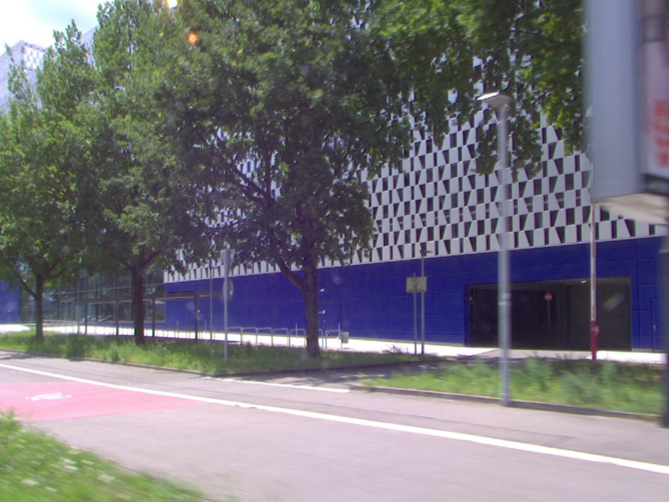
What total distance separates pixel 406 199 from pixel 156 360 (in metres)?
20.1

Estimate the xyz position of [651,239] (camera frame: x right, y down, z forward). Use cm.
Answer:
(1306, -37, 2633)

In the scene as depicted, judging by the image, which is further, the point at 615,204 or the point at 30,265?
the point at 30,265

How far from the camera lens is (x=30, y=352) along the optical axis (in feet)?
76.0

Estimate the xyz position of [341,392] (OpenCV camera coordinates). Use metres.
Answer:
(0.12, 2.53, 11.13)

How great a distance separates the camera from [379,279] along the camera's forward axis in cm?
3478

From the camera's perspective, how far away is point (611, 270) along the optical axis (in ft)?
89.2

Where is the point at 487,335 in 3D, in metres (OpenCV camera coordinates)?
(10.00, 5.37, 40.50)

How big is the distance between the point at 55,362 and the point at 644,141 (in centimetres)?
1771

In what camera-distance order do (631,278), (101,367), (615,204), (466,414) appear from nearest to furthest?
(615,204), (466,414), (101,367), (631,278)

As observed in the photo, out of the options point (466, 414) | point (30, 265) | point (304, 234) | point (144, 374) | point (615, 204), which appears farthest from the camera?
point (30, 265)

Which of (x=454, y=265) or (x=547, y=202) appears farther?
(x=454, y=265)

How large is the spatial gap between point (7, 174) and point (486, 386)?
23272 mm

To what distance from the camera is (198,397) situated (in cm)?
1086

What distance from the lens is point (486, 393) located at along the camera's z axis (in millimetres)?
9840

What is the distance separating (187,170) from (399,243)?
59.9 feet

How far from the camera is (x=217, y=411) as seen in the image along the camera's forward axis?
909 cm

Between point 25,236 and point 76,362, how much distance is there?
40.3 feet

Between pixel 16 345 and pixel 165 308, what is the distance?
22.2m

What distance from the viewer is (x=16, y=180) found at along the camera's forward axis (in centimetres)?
2681

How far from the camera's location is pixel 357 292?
3576 centimetres

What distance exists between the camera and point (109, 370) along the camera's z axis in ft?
53.6

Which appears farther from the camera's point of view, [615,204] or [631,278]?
[631,278]
